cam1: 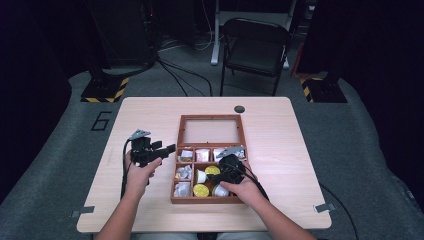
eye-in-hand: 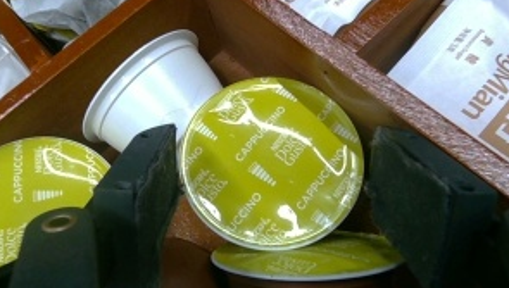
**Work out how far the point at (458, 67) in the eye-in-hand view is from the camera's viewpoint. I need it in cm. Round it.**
About 11 centimetres

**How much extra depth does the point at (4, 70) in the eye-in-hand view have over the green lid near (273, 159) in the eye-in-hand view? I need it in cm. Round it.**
About 2 centimetres

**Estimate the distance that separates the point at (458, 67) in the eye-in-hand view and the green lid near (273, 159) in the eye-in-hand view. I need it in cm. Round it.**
About 6 centimetres

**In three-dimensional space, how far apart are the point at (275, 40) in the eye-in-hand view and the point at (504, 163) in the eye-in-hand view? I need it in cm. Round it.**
About 7 centimetres

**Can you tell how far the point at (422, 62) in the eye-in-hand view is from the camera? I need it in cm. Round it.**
About 11 centimetres

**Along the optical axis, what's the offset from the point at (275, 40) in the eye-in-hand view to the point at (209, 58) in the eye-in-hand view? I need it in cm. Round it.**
About 4 centimetres

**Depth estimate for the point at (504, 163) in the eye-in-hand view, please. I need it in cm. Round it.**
About 9 centimetres

